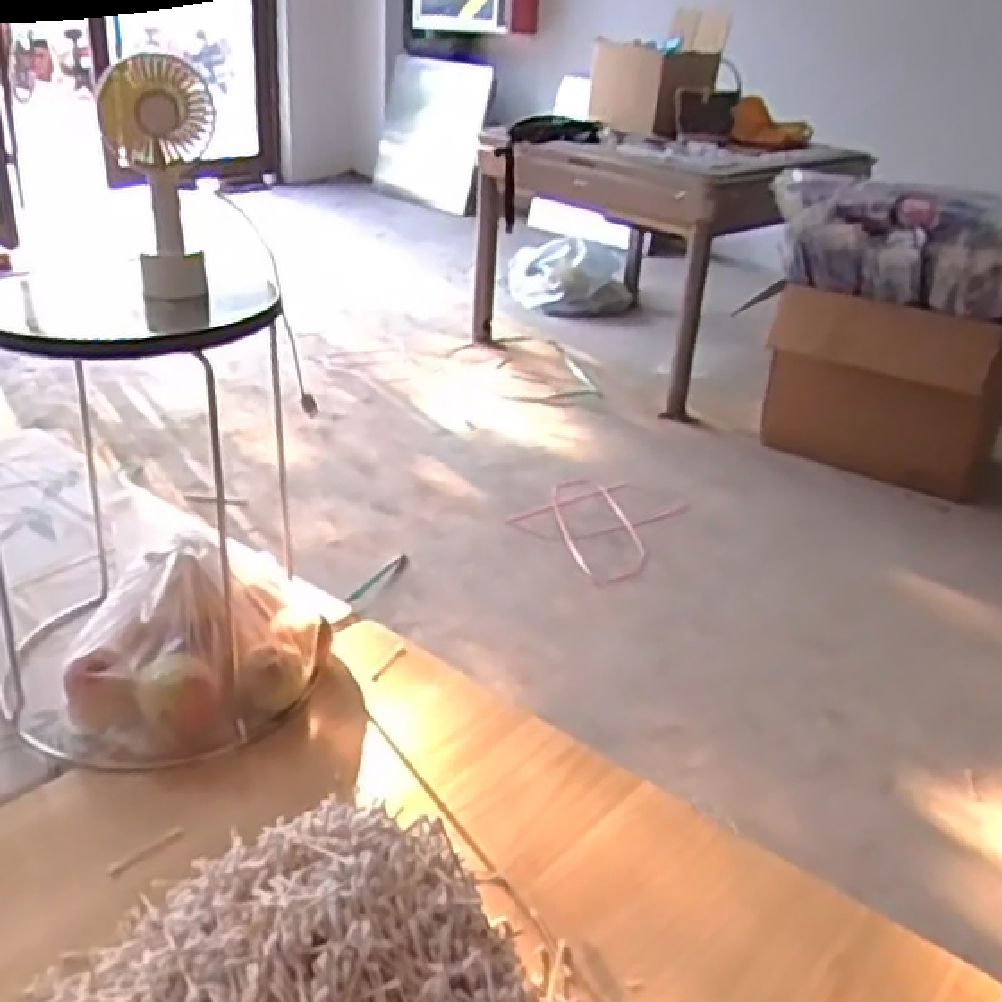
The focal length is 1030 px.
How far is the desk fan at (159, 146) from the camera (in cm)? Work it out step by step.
Edges: (141, 53), (207, 322)
Real size ≈ 27.1 cm
Size in the image = √((207 − 141)² + (322 − 53)²) = 277 px
Distance from the camera = focal length × real size ÷ size in the image = 1030 × 27.1 ÷ 277 = 100.8 cm
